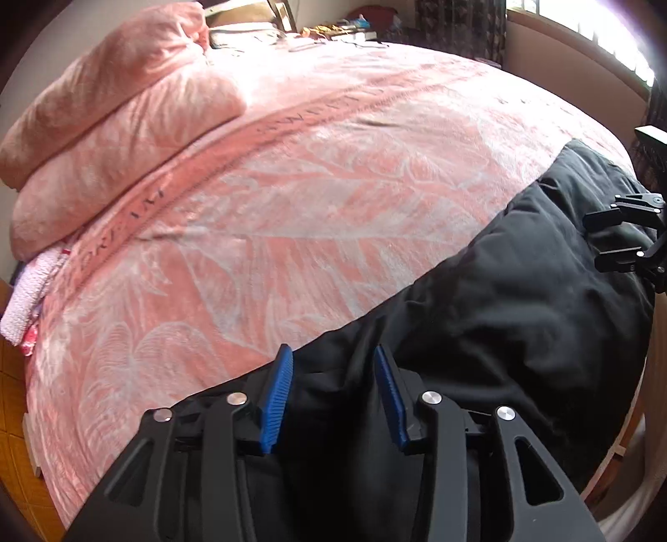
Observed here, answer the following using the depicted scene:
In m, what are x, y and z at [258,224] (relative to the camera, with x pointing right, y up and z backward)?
(-0.071, 0.057, -0.234)

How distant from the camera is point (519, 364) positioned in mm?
112

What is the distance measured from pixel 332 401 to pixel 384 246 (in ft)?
0.413

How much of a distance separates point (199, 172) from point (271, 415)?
0.357 metres

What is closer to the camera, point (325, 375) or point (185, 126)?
point (325, 375)

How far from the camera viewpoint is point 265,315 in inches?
7.35

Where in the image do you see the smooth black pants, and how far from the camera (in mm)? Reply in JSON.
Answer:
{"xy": [520, 292], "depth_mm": 127}

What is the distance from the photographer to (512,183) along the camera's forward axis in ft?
0.728

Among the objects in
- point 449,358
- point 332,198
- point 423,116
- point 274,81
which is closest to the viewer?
point 449,358

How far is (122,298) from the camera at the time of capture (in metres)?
0.222

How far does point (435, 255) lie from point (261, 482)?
20.1 centimetres

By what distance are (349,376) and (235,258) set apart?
0.147 meters

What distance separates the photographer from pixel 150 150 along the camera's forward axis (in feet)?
1.062

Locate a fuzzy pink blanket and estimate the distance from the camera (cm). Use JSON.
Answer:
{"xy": [292, 188], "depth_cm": 25.1}

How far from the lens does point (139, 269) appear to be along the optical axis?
23.9 centimetres

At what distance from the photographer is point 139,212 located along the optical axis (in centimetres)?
29.9

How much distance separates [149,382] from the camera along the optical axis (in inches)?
6.66

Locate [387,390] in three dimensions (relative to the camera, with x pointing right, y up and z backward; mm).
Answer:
(20, -39, -87)

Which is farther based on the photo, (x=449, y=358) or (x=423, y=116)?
(x=423, y=116)
